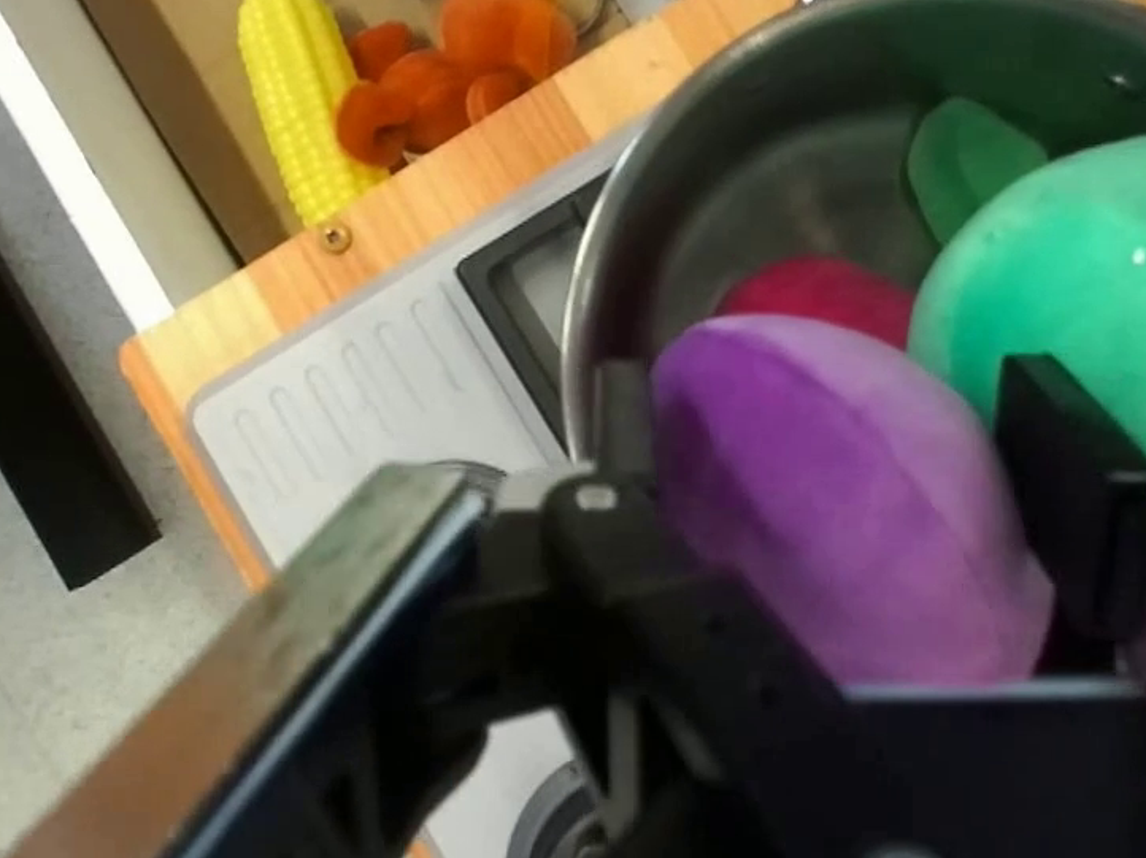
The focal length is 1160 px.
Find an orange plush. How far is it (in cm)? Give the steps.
Pixel: (437, 89)
Opposite edges: (337, 122), (558, 4)
Size in pixels = √((558 - 337)² + (122 - 4)²) = 251 px
Actual size ≈ 7.4 cm
Distance from the camera = focal length · actual size / size in pixels = 1160 · 7.4 / 251 = 34.2 cm
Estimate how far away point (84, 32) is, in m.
0.38
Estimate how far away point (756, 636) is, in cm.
9.2
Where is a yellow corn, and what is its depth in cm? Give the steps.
Pixel: (288, 34)
Opposite edges: (259, 112), (354, 82)
Size in pixels = √((354 - 259)² + (112 - 82)²) = 100 px
Actual size ≈ 3.1 cm
Distance from the camera = focal length · actual size / size in pixels = 1160 · 3.1 / 100 = 36.0 cm
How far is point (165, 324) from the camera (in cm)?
28.2
